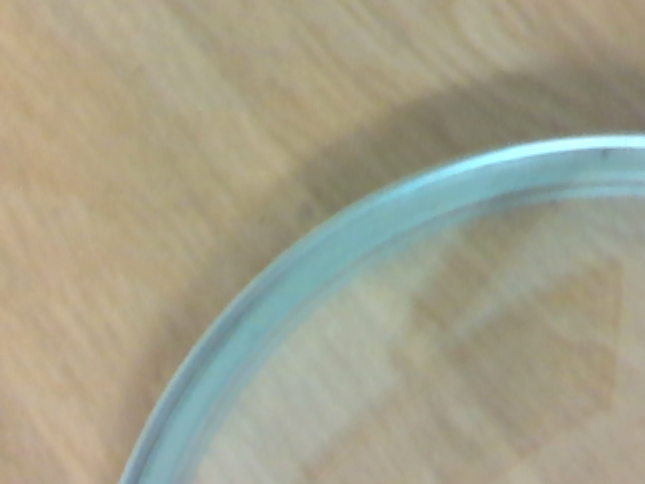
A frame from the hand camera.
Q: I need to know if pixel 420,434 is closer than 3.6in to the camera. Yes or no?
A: no
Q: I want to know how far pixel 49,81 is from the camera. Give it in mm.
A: 240mm
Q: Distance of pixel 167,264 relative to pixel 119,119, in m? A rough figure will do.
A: 0.03m
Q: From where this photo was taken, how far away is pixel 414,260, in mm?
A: 226mm
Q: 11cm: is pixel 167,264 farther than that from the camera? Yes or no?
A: yes
